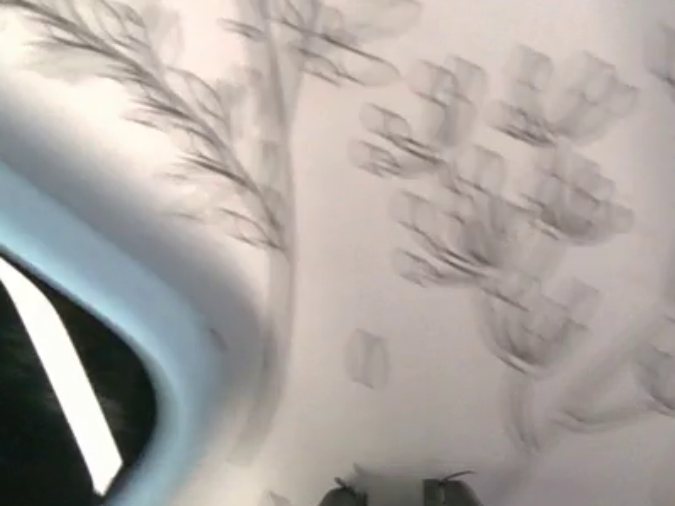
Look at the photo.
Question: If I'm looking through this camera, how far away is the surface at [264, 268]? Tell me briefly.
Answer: Depth: 8.7 centimetres.

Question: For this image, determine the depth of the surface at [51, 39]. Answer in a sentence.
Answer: I'd say 8.0 centimetres.

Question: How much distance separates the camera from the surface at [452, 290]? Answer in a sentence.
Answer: The camera is 8.7 centimetres from the surface at [452, 290].

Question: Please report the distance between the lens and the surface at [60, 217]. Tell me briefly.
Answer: Approximately 8.4 centimetres.

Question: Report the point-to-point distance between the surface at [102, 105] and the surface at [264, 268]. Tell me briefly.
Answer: Close to 2.5 centimetres.

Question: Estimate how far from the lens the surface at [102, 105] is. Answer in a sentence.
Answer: It's roughly 8.2 centimetres from the lens.

